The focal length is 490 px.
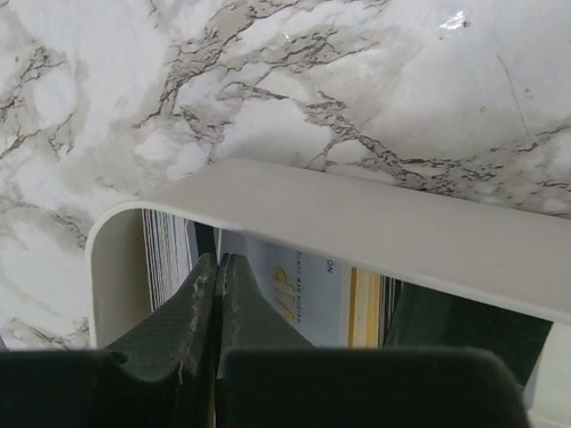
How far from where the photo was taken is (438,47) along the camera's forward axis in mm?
187

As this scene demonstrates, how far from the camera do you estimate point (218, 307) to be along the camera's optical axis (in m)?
0.10

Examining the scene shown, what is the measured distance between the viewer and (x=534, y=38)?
0.17 m

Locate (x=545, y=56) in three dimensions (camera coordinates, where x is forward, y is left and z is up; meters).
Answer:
(0.176, -0.090, 0.055)

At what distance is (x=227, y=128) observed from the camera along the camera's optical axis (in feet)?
0.75

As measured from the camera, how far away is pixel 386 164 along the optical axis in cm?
21.0

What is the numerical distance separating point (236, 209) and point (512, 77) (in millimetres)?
111

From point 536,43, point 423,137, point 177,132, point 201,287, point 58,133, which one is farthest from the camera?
point 58,133

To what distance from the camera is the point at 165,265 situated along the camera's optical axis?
0.18 meters

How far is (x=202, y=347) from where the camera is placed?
0.08m

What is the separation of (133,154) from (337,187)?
4.57 inches

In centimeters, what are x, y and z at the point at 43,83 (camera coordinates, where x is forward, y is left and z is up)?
(25.8, 13.3, 7.2)

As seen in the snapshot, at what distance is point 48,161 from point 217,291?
0.694 ft

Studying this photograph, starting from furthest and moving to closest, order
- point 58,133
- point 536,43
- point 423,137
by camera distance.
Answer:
1. point 58,133
2. point 423,137
3. point 536,43

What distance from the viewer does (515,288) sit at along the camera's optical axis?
0.431ft

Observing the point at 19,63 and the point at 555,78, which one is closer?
the point at 555,78

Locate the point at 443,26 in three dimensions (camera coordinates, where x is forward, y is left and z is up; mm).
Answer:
(183, -58, 69)

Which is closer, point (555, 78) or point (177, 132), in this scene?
point (555, 78)

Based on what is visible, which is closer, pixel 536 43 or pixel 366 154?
pixel 536 43

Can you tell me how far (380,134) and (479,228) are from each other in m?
0.06

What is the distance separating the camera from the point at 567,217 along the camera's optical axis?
0.634 ft

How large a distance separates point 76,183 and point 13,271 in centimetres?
10.1

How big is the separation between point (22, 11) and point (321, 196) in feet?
0.63
